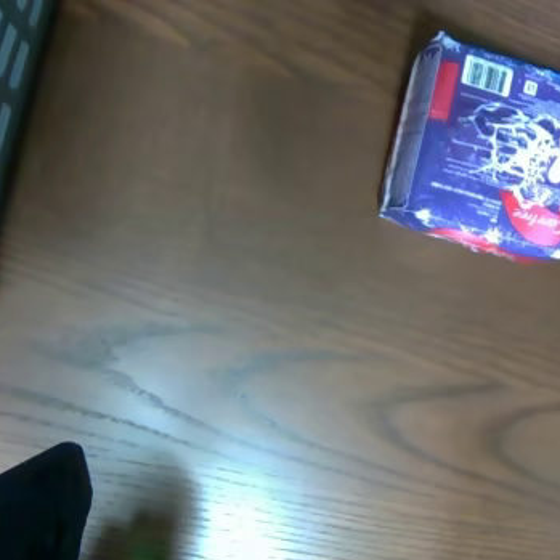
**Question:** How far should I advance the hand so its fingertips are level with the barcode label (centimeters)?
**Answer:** about 28.3 centimetres

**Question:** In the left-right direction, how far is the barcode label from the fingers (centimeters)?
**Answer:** right 9.5 centimetres

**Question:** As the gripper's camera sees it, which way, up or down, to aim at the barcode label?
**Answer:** up

